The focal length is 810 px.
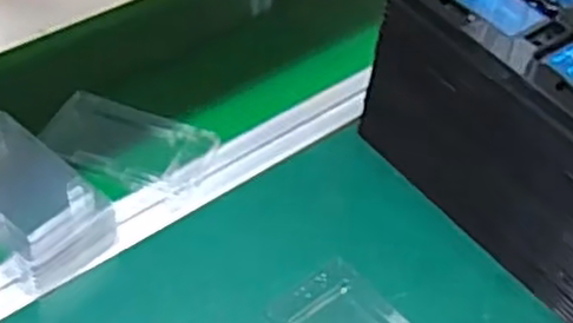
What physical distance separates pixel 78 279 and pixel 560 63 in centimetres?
37.0

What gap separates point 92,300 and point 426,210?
0.263 m

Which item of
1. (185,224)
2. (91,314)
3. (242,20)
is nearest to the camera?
(91,314)

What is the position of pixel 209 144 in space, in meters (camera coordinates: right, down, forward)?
(-0.063, -0.014, 0.666)

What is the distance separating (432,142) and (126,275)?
25.3 centimetres

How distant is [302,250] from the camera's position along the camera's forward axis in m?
0.601

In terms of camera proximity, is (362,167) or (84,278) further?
(362,167)

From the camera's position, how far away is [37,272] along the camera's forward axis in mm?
554

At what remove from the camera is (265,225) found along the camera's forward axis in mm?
615

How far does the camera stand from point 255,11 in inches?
44.10

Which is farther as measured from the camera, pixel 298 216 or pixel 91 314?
pixel 298 216

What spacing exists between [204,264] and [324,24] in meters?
0.611

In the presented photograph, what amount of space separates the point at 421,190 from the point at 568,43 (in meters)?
0.161

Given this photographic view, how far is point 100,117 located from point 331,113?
19.4 centimetres

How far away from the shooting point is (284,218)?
2.038 feet

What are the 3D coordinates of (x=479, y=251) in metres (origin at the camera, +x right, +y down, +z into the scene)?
(0.147, 0.069, 0.609)

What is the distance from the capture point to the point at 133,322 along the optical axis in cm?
54.8

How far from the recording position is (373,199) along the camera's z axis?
2.093 feet

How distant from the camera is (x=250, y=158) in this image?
0.663 m

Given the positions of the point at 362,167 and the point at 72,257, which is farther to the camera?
the point at 362,167

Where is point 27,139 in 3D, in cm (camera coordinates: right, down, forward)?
(-19.4, -1.6, 61.2)

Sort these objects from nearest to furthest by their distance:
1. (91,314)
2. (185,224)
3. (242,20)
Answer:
1. (91,314)
2. (185,224)
3. (242,20)

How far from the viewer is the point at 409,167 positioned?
0.653m
